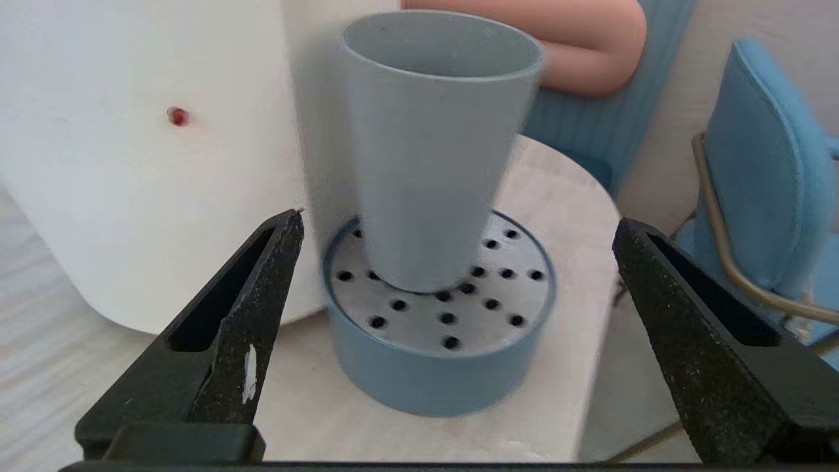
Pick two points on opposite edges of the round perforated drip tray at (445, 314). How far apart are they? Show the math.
Physical size ≈ 10.6 cm
Edge pixels: (330, 321), (552, 309)
Size in pixels = √((552 − 330)² + (321 − 309)²) = 222 px
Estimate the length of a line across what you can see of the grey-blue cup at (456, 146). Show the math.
Physical size ≈ 6.2 cm
Edge pixels: (354, 157), (513, 141)
Size in pixels = √((513 − 354)² + (157 − 141)²) = 160 px
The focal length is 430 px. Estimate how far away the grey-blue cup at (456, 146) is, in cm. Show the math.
Distance = focal length × physical size ÷ size in pixels = 430 × 6.2 ÷ 160 = 16.7 cm
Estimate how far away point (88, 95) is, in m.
0.143
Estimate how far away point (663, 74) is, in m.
0.920
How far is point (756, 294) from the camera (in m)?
0.557
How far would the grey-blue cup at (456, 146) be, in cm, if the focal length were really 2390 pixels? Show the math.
Distance = focal length × physical size ÷ size in pixels = 2390 × 6.2 ÷ 160 = 92.6 cm
